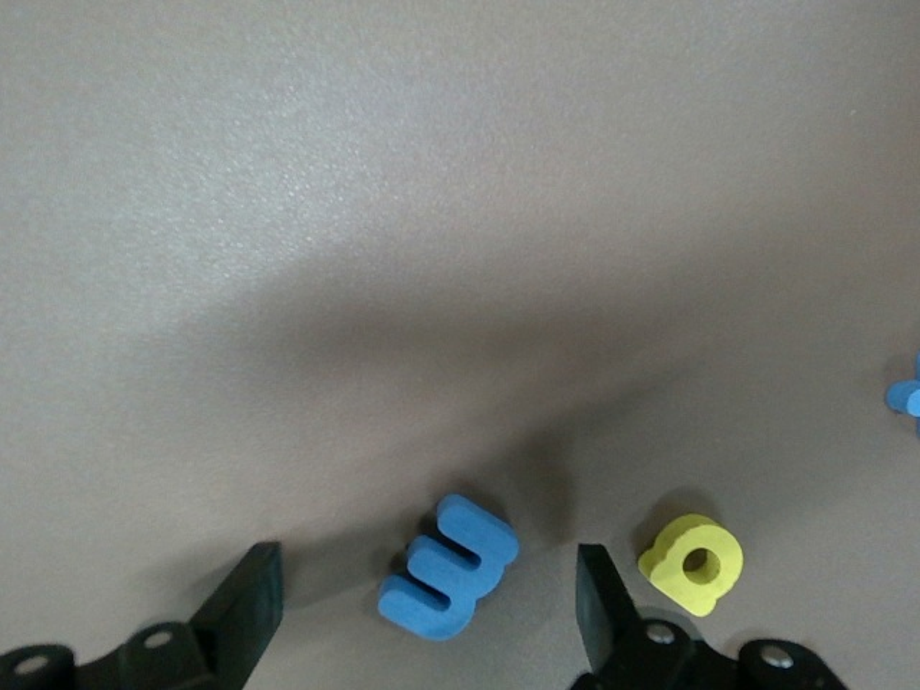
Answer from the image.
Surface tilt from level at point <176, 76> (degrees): 0°
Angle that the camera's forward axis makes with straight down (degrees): 11°
